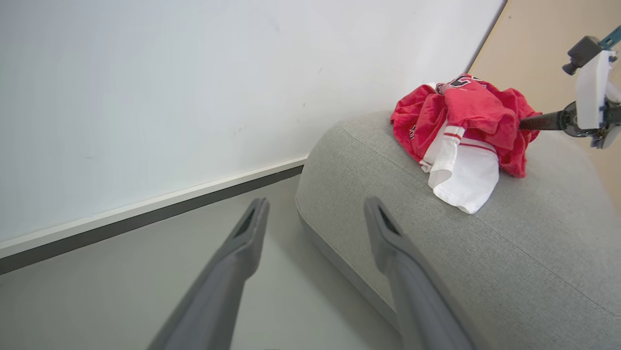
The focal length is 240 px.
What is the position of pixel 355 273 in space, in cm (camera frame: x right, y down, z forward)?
(8.6, 17.1, 46.2)

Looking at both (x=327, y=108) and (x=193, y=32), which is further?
(x=327, y=108)

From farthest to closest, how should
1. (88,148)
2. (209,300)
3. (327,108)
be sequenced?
(327,108)
(88,148)
(209,300)

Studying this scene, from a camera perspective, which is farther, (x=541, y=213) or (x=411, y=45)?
(x=411, y=45)

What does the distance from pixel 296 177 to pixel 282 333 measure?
0.484 m

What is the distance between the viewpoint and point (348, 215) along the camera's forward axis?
1.404ft

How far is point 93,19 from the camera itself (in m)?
0.289

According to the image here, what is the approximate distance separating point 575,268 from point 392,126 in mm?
322

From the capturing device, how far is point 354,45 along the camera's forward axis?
648 millimetres

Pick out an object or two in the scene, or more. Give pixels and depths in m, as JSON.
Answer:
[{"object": "white panel", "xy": [468, 175], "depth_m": 0.341}]

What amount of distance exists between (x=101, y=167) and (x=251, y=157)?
31.6 cm

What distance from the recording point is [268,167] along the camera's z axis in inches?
27.69

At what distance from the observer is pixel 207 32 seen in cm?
39.3

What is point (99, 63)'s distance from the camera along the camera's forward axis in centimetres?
32.0

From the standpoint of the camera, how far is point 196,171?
54.3 centimetres

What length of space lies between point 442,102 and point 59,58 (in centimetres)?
54.1

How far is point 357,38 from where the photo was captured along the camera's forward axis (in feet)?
2.098

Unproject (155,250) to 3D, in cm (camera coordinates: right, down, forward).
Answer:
(-33.0, 13.4, 48.8)
